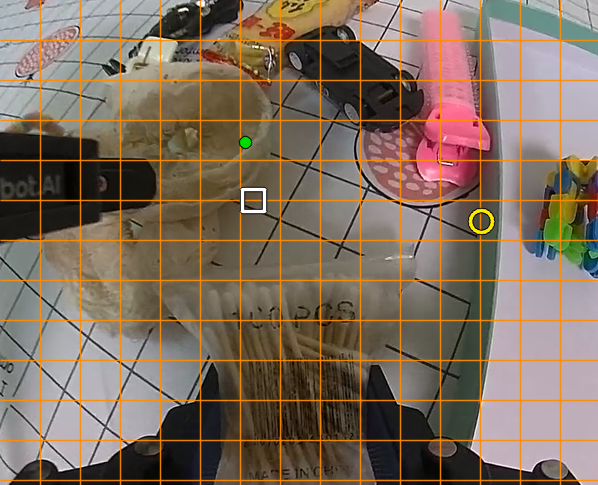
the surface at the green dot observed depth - 153 mm.
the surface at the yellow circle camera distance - 151 mm.
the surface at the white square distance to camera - 171 mm.
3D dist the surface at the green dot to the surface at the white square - 29 mm.
